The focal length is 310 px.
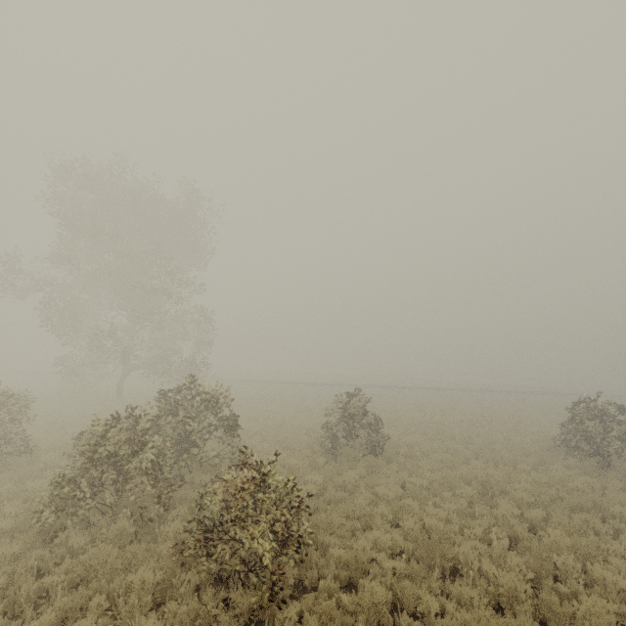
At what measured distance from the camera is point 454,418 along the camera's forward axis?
72.5 feet

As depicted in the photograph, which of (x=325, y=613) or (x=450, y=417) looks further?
(x=450, y=417)

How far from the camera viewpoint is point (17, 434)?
1144 cm

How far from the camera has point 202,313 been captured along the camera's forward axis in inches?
1091

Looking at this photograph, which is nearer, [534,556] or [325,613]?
[325,613]

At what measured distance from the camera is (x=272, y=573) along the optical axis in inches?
216

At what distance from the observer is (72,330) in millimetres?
21156

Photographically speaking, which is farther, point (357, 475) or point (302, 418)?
point (302, 418)

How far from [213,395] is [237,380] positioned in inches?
1177

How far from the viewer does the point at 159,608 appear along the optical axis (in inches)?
219

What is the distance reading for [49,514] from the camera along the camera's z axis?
728 cm

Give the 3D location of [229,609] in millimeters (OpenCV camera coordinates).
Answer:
(-1509, 5357, 5648)

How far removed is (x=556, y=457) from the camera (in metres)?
14.5

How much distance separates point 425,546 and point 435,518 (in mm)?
1448

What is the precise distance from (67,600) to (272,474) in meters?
4.18

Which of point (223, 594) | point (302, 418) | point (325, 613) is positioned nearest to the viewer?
point (325, 613)

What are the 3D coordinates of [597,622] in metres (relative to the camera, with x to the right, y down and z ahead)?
(4.56, 4.96, 5.02)

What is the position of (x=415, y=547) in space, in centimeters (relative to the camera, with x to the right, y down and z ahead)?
(248, 569, 760)

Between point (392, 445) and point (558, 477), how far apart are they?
6419 millimetres

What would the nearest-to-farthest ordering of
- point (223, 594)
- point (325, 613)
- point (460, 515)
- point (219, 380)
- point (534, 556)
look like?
point (325, 613) → point (223, 594) → point (534, 556) → point (460, 515) → point (219, 380)

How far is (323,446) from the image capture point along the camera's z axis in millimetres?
13680

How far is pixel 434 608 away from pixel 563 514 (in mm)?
6433
